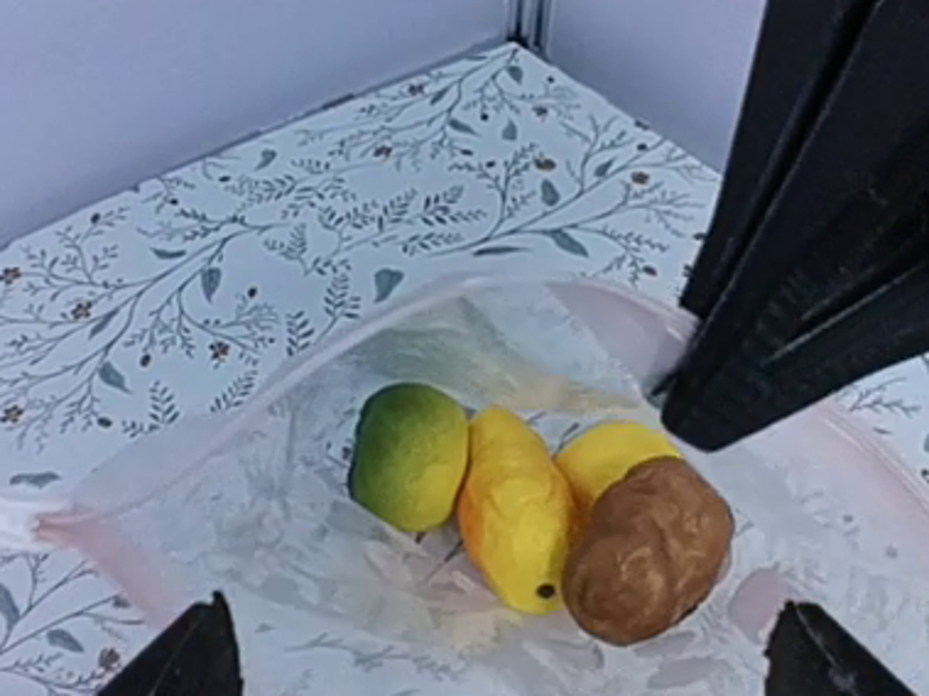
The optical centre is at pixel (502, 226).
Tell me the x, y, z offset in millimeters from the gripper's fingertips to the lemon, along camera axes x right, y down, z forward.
53, 60, 312
